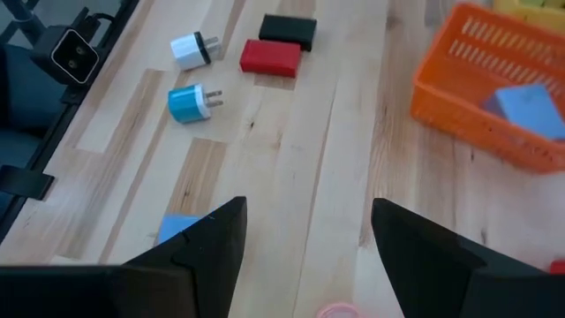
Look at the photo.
Can you work out the 3D position of the red rectangle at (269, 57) relative to the camera? Please use x right, y down, z forward and give the numbers in centimeters.
Answer:
[-1.4, -11.1, 30.8]
